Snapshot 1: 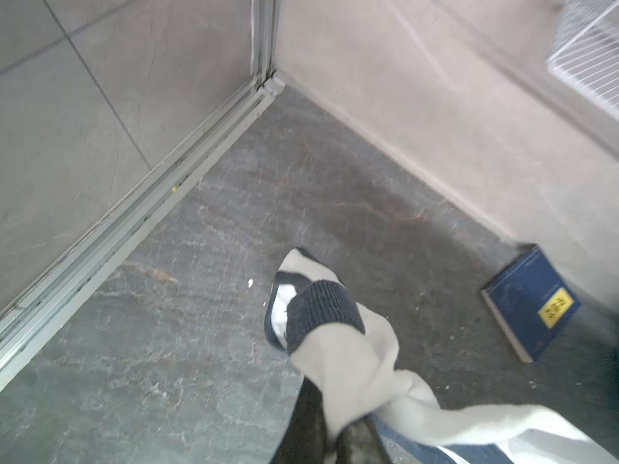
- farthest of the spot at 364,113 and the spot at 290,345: The spot at 364,113.
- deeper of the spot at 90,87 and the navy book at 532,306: The navy book at 532,306.
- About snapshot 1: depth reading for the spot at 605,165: 34.9 cm.
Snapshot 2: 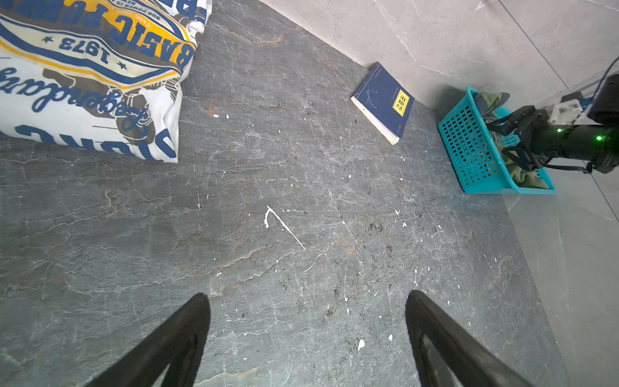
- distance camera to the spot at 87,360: 15.6 cm.
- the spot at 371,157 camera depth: 40.8 cm.
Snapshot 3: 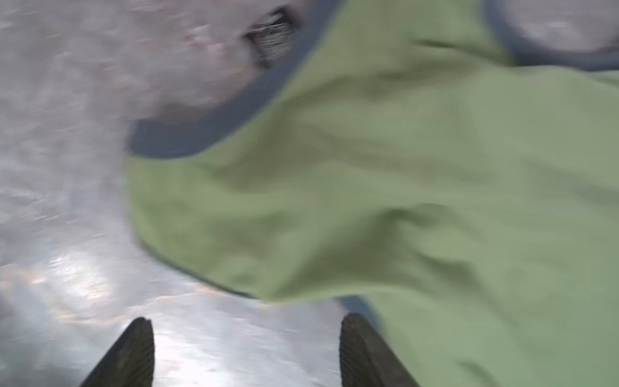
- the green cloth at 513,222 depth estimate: 27.2 cm.
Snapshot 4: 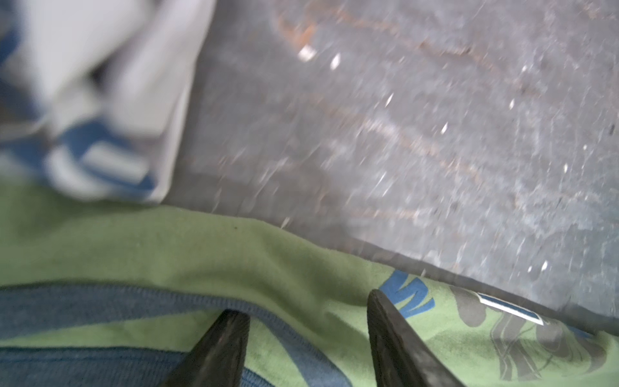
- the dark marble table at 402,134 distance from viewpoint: 11.6 cm.
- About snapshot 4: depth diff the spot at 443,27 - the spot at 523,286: -3.2 cm.
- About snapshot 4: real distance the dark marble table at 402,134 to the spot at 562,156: 14.4 cm.
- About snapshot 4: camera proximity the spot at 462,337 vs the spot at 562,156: The spot at 462,337.
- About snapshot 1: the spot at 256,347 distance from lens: 35.8 cm.
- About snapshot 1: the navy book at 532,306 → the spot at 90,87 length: 71.2 cm.
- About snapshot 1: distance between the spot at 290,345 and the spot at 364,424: 3.7 cm.
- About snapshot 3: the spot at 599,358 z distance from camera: 30.1 cm.
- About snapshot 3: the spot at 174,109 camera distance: 20.0 cm.
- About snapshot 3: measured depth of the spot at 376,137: 23.9 cm.
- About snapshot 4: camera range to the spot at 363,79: 10.8 cm.
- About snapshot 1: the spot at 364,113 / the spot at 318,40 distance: 14.6 cm.
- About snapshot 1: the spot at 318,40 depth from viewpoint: 45.7 cm.
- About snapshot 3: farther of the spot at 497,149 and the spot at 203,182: The spot at 497,149.
